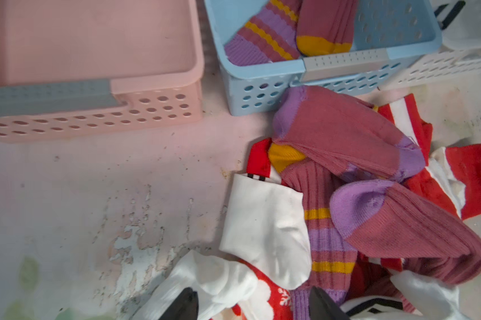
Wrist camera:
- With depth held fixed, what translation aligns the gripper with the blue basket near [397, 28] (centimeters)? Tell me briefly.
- The offset is 15.8 centimetres right and 13.4 centimetres up.
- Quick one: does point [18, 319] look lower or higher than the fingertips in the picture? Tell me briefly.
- Point [18, 319] is lower in the picture.
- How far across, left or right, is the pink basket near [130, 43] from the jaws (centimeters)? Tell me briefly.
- It's 14.4 centimetres left.
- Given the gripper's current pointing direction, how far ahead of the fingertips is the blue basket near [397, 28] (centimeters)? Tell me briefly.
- 19.7 centimetres or so.
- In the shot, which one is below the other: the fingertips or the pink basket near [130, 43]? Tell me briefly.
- In the shot, the fingertips are below the pink basket near [130, 43].
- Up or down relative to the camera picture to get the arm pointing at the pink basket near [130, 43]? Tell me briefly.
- The answer is up.
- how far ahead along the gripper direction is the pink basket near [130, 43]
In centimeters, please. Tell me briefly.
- Around 20.4 centimetres to go.
